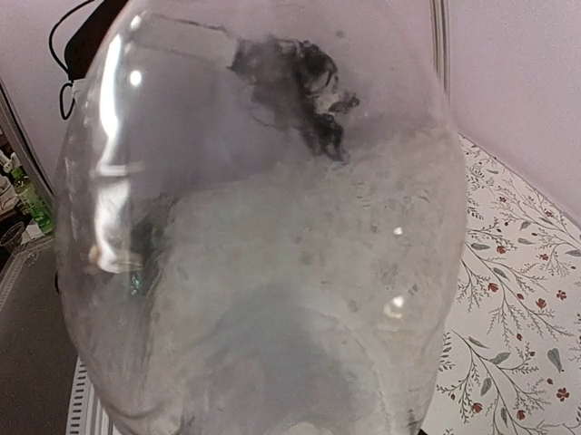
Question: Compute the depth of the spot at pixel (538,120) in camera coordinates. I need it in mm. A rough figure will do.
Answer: 423

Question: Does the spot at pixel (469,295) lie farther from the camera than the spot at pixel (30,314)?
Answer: No.

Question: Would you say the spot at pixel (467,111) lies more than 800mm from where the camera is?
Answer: No.

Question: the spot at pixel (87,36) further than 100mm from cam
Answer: Yes.

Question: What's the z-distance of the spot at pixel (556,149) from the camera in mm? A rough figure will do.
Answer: 401

